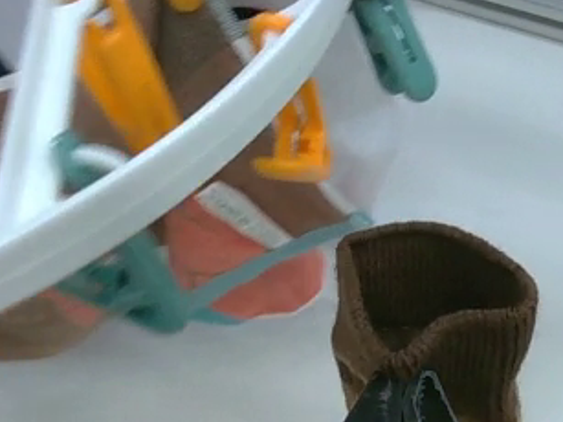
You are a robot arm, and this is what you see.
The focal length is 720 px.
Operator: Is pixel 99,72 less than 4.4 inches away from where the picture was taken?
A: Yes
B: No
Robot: B
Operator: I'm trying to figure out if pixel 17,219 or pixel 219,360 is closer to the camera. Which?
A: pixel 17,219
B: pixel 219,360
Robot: A
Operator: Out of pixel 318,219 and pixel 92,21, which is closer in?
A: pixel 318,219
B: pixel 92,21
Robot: B
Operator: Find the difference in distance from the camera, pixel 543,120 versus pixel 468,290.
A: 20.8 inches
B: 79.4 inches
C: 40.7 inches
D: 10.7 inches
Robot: A
